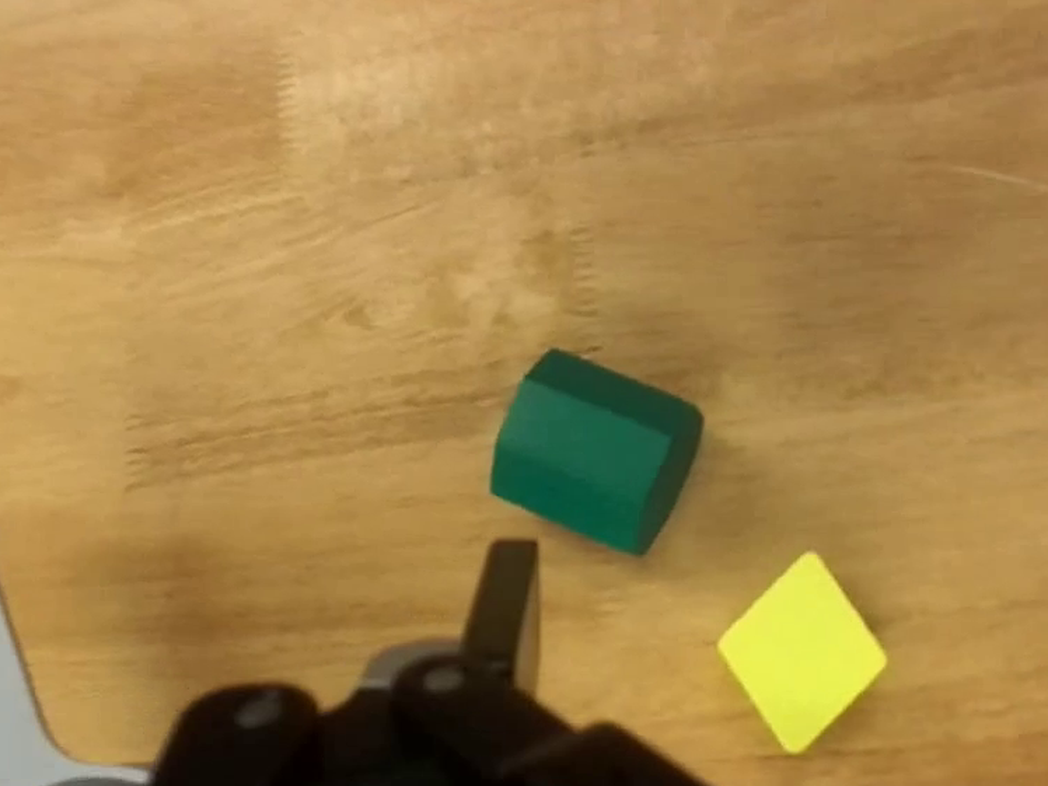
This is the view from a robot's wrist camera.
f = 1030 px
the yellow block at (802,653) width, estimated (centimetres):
2.9
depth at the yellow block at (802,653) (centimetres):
21.3
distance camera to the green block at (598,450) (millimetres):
223
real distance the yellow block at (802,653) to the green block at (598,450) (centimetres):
6.1
